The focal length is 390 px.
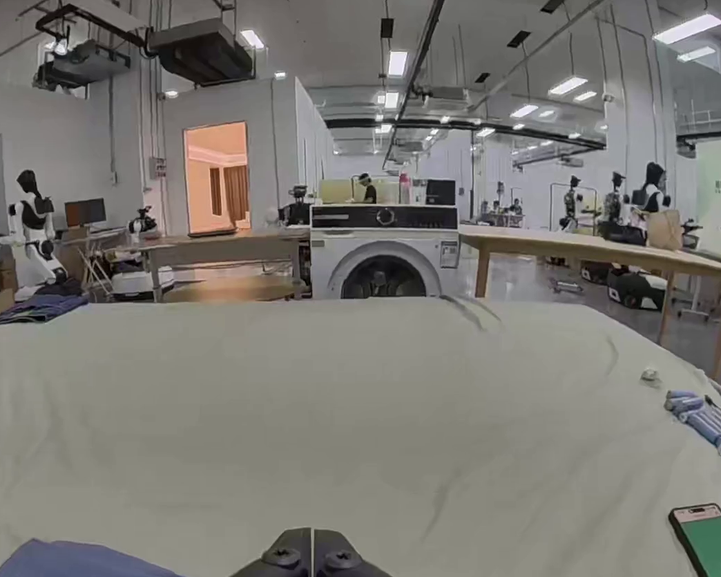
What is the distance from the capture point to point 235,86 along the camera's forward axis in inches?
232.04

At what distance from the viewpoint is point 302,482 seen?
1.159ft

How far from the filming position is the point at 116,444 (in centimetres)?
38.8

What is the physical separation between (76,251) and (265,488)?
496.8 centimetres

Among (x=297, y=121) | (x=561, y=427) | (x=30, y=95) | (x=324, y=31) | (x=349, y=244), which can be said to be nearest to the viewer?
(x=561, y=427)

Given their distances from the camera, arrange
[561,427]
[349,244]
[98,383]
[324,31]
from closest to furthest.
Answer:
1. [561,427]
2. [98,383]
3. [349,244]
4. [324,31]

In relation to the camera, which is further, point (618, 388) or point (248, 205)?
point (248, 205)

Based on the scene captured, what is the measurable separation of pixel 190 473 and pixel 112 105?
6.925 m

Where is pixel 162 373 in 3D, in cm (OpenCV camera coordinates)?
(-33.8, 13.8, 60.1)

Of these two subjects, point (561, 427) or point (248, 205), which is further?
point (248, 205)

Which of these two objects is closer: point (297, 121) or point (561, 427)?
point (561, 427)

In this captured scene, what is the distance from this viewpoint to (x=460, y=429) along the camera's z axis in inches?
18.09

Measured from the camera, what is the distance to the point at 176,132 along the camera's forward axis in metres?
5.989

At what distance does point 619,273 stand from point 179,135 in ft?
22.019

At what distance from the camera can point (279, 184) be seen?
246.29 inches

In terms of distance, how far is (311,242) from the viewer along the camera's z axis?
1.542m

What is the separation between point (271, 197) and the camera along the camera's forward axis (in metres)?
6.298

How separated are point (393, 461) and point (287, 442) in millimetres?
126

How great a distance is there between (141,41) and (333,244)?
5.581 meters

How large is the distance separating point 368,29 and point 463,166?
354.6cm

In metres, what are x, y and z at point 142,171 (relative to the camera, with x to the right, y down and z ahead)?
(-3.352, -1.990, 5.479)

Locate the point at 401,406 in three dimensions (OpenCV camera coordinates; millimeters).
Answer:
(58, 158, 514)

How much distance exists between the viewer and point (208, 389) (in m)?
0.553
